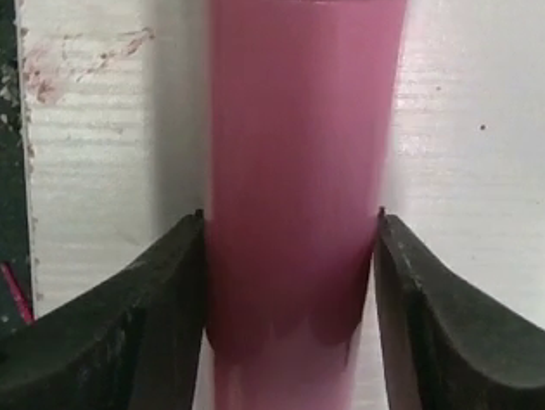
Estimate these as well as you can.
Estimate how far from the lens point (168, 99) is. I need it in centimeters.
Around 14.2cm.
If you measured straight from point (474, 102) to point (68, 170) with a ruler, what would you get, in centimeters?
Somewhere around 8.9cm.
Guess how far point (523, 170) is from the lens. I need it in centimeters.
It's 15.2cm away.
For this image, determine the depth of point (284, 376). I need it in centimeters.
13.9cm from the camera.
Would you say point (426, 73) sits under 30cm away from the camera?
yep
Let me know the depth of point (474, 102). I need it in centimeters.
I'd say 14.4cm.
